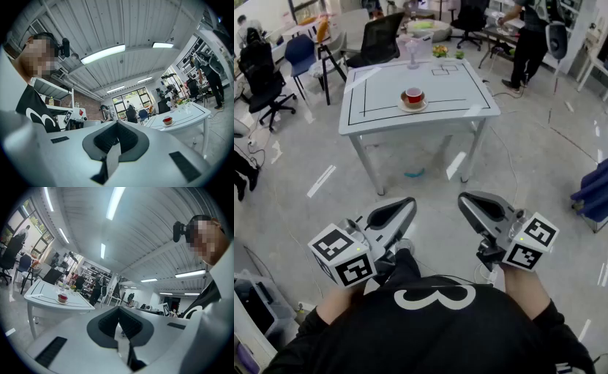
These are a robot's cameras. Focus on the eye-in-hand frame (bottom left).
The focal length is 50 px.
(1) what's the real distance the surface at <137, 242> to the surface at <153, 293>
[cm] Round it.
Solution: ~446 cm
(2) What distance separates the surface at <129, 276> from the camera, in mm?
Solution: ~4783 mm
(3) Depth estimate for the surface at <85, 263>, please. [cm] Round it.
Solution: ~448 cm
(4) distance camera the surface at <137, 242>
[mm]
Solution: ~1693 mm
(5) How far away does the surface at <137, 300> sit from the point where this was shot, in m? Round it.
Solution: ~5.25 m
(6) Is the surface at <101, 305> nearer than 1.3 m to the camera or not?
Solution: No
